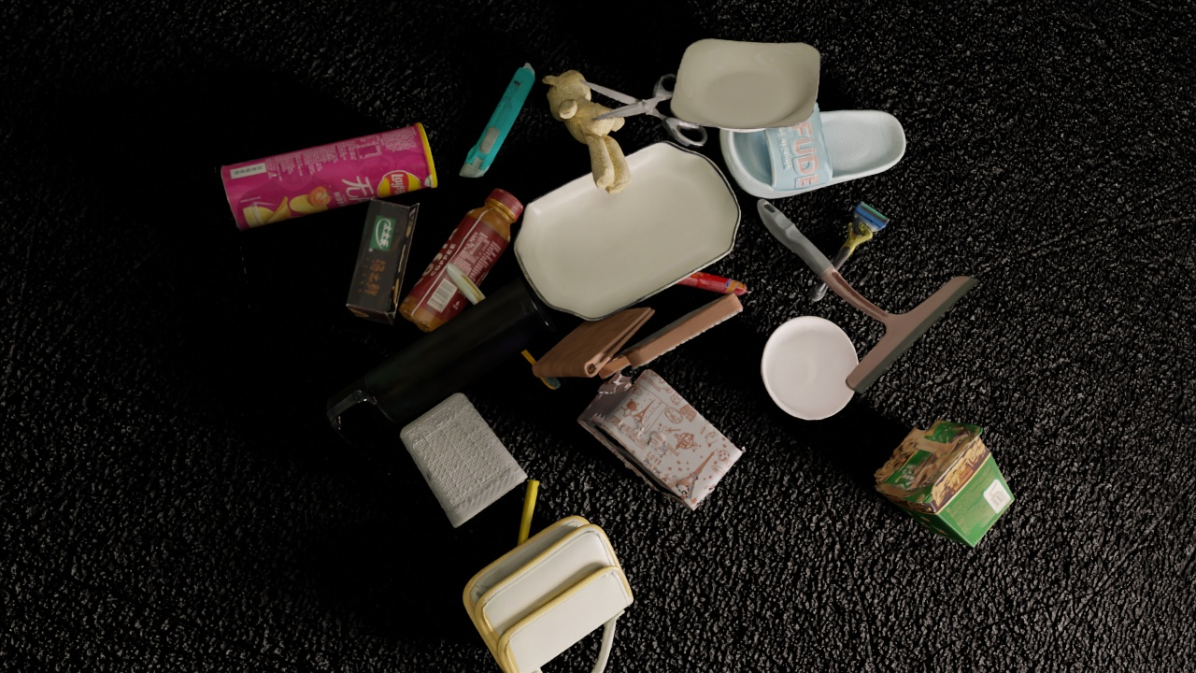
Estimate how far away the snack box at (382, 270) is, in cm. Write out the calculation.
Edge pixels: (394, 202), (368, 320)
True size ≈ 12.4 cm
Apparent size = sqrt((394 - 368)^2 + (320 - 202)^2) = 121 px
Focal length ≈ 860 px
Depth = focal length * true size / apparent size = 860 * 12.4 / 121 = 88.1 cm
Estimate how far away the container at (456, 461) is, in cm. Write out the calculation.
Edge pixels: (428, 410), (491, 504)
True size ≈ 11.9 cm
Apparent size = sqrt((491 - 428)^2 + (504 - 410)^2) = 113 px
Depth = focal length * true size / apparent size = 860 * 11.9 / 113 = 90.6 cm
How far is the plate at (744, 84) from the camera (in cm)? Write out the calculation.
Edge pixels: (675, 83), (818, 88)
True size ≈ 16.7 cm
Apparent size = sqrt((818 - 675)^2 + (88 - 83)^2) = 143 px
Depth = focal length * true size / apparent size = 860 * 16.7 / 143 = 100.4 cm
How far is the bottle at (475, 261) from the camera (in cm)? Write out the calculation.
Edge pixels: (513, 195), (417, 327)
True size ≈ 17.8 cm
Apparent size = sqrt((513 - 417)^2 + (327 - 195)^2) = 163 px
Depth = focal length * true size / apparent size = 860 * 17.8 / 163 = 93.9 cm
